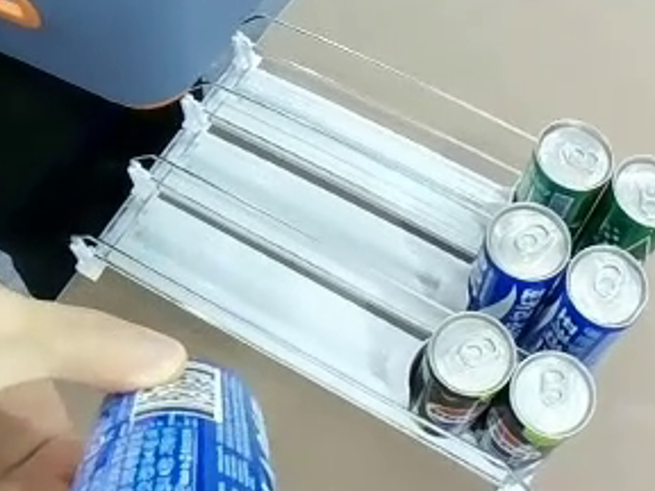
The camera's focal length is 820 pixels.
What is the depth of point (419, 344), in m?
0.591
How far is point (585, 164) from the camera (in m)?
0.478
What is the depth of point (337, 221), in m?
0.630
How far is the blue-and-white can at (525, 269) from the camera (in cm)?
49.2
